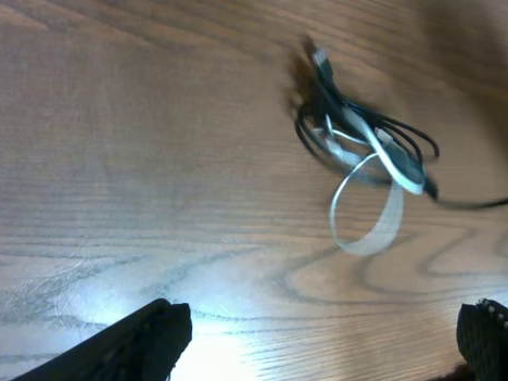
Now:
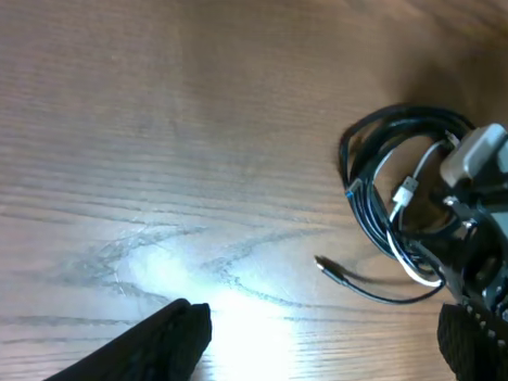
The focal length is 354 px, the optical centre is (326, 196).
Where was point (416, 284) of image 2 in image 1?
[340, 291]
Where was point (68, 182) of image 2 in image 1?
[5, 227]
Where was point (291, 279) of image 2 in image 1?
[226, 296]
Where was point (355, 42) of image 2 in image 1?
[263, 88]
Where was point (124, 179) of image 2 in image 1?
[61, 219]
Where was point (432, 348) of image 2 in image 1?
[364, 347]
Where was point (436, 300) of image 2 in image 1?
[362, 302]
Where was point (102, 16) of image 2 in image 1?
[34, 80]
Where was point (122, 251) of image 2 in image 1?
[61, 285]
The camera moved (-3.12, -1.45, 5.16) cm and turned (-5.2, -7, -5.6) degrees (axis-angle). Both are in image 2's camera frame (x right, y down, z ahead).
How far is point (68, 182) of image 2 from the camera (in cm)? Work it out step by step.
In image 1: (5, 227)
Lens distortion: small
Without the rotation = (5, 227) rotated by (5.2, 7, 5.6) degrees = (76, 167)
Disparity in y = 167 - 182 = -15 px
Pixels from centre = 167 - 196 = -29 px
Depth = (focal length · move down - pixels from centre · move ahead) / disparity = (354 · (-1.45) - (-29) · 5.16) / (-15) = (-513.3 - (-149.64)) / (-15) = -363.66 / (-15) = 24.2 cm
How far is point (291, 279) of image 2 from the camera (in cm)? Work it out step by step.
In image 1: (226, 296)
Lens distortion: small
Without the rotation = (226, 296) rotated by (5.2, 7, 5.6) degrees = (266, 252)
Disparity in y = 252 - 279 = -27 px
Pixels from centre = 252 - 196 = 56 px
Depth = (focal length · move down - pixels from centre · move ahead) / disparity = (354 · (-1.45) - 56 · 5.16) / (-27) = (-513.3 - 288.96) / (-27) = -802.26 / (-27) = 29.7 cm
